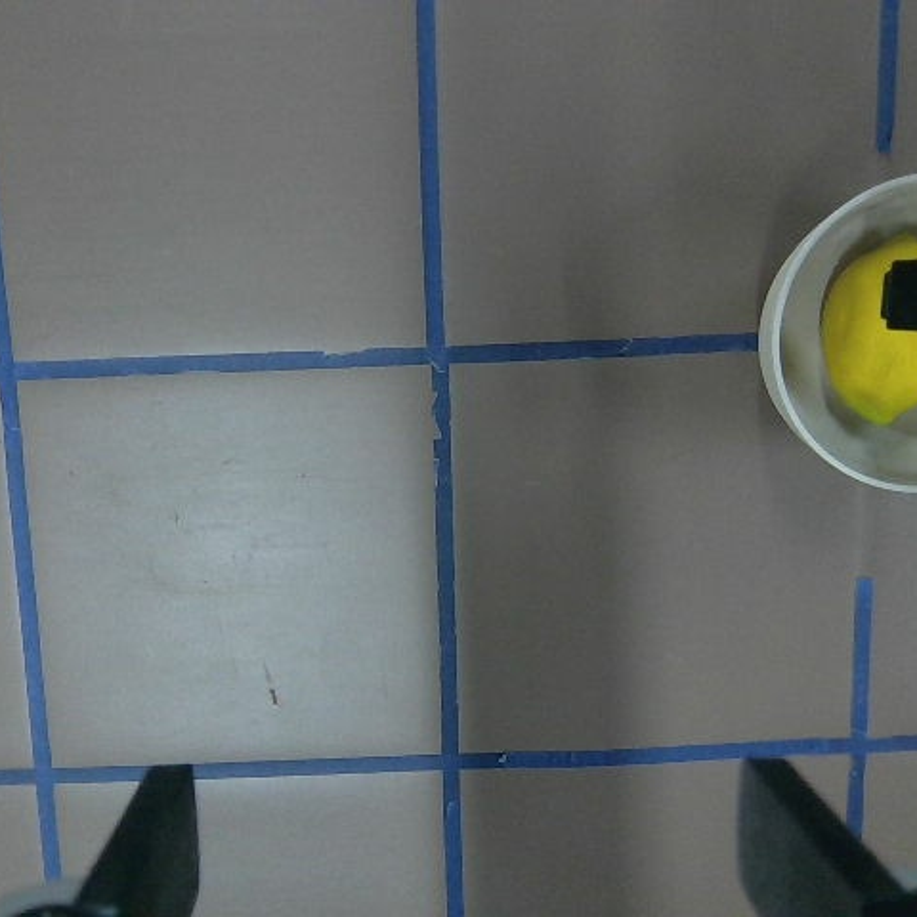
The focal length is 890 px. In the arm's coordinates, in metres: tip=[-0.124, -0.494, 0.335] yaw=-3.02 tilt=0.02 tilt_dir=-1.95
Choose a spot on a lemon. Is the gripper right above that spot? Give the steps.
Lemon: at (887, 371)
Where the gripper would land: (415, 503)
Gap right in the image ≈ 0.232 m
Gap up in the image ≈ 0.069 m
Image right, in the arm's axes = (cos(yaw), sin(yaw)) = (cos(-3.02), sin(-3.02)) = (-0.993, -0.121)
Image up, in the arm's axes = (-sin(yaw), cos(yaw)) = (0.121, -0.993)
Move = gap right × image right + gap up × image up = 0.232 × (-0.993, -0.121) + 0.069 × (0.121, -0.993) = (-0.222, -0.097) m
Goal = tip + move = (-0.124, -0.494) + (-0.222, -0.097) = (-0.346, -0.591) m
Distance to move = √((-0.222)² + (-0.097)²) = 0.242 m
Lined up (within 0.02 m)? 0.242 ≥ 0.02, so no
